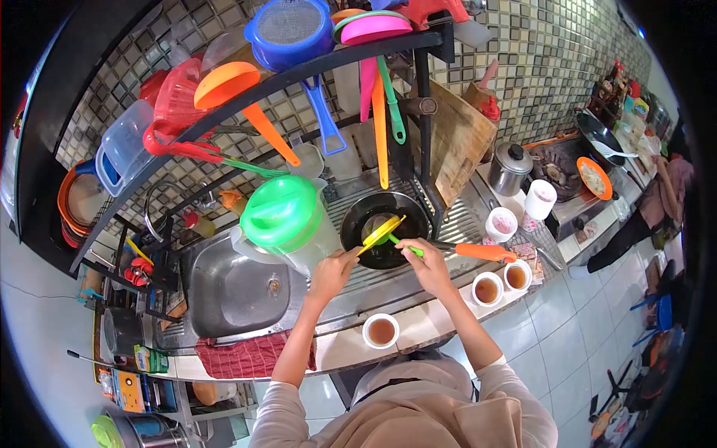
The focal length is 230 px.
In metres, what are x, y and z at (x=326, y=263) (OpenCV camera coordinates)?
(-0.044, 0.062, 0.431)

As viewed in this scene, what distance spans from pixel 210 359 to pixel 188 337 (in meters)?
0.167

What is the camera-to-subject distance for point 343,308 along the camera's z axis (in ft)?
1.818

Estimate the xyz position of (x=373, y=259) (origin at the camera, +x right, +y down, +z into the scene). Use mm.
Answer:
(57, 68, 540)

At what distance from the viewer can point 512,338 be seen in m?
1.009

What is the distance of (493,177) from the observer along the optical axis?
21.81 inches

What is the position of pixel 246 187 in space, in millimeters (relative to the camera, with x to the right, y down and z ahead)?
(-348, -147, 715)

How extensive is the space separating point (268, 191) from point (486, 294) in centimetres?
53.9

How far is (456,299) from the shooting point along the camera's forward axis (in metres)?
0.359

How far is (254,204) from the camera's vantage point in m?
0.411

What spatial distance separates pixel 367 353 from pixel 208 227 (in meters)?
0.736

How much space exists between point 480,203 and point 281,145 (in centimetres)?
54.2

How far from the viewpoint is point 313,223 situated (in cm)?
40.6

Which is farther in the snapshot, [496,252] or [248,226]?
[248,226]

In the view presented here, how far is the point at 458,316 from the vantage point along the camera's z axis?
0.352 m

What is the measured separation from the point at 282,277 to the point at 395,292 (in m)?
0.420

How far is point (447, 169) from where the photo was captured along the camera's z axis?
419 millimetres

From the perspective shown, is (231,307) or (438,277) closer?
(438,277)

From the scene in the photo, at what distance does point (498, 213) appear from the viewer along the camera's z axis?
18.03 inches

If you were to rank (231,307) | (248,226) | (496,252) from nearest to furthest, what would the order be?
1. (496,252)
2. (248,226)
3. (231,307)

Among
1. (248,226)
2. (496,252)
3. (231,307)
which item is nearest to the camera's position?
(496,252)

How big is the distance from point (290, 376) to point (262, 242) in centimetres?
25.7
